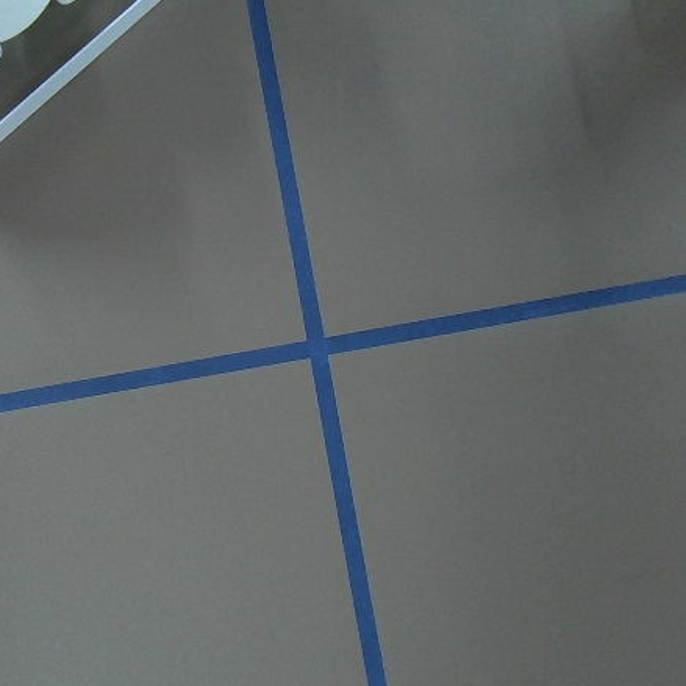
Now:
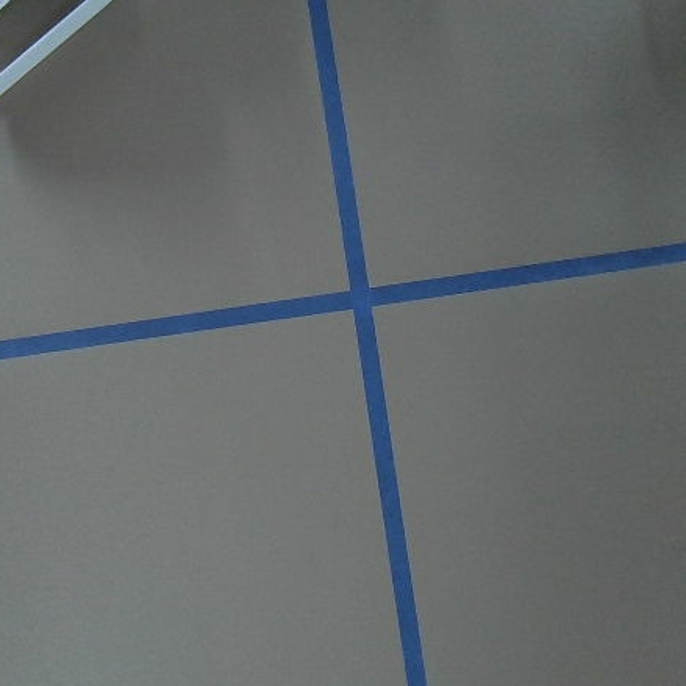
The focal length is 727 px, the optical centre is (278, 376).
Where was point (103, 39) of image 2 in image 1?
[68, 112]
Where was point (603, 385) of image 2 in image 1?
[549, 422]
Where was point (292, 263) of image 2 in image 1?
[251, 316]
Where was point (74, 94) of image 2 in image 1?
[41, 164]
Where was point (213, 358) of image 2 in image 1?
[178, 409]
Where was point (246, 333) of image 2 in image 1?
[209, 384]
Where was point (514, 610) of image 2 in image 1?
[474, 641]
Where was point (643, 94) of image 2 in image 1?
[574, 148]
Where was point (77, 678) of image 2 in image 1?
out of view
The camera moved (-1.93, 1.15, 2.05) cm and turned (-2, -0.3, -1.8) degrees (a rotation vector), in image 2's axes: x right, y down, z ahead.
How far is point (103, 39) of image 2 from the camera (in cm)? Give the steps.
In image 1: (68, 112)
Lens distortion: small
Corrected for the turn = (68, 112) rotated by (2, 0.3, 1.8) degrees = (78, 77)
Parallax in y = 77 - 39 = 38 px
Pixels from centre = 77 - 376 = -299 px
Depth = (focal length * move down - pixels from centre * move ahead) / parallax = (727 * 1.15 - (-299) * 2.05) / 38 = (836.05 - (-612.95)) / 38 = 1449 / 38 = 38.1 cm
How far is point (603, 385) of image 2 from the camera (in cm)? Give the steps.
In image 1: (549, 422)
Lens distortion: small
Corrected for the turn = (549, 422) rotated by (2, 0.3, 1.8) degrees = (552, 405)
Parallax in x = 552 - 603 = -51 px
Pixels from centre = 552 - 278 = 274 px
Depth = (focal length * move right - pixels from centre * move ahead) / parallax = (727 * (-1.93) - 274 * 2.05) / (-51) = (-1403.11 - 561.7) / (-51) = -1964.81 / (-51) = 38.5 cm
